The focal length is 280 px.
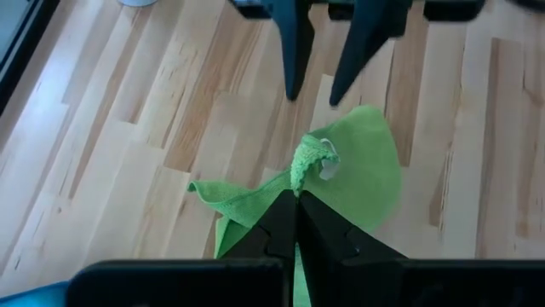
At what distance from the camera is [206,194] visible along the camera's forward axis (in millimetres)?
330

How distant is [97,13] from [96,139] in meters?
0.197

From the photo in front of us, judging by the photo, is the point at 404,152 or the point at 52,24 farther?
the point at 52,24

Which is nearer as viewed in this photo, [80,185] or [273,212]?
[273,212]

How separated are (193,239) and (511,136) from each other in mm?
418

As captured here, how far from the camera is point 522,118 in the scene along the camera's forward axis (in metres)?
0.354

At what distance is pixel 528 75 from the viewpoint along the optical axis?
1.210 feet

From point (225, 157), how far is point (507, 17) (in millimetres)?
445

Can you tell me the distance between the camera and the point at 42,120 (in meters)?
0.364

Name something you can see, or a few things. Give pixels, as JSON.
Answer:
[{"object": "white label", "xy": [329, 167]}]

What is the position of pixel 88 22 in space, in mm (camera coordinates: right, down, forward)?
(-272, -195, 399)

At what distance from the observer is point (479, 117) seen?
35.6cm

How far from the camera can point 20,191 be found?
341 millimetres

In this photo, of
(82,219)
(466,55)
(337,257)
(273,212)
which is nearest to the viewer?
(337,257)

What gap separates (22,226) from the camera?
332 mm

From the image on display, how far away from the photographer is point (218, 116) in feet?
1.185

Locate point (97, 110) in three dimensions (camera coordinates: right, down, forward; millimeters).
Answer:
(-237, -61, 366)

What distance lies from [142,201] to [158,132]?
0.294 ft
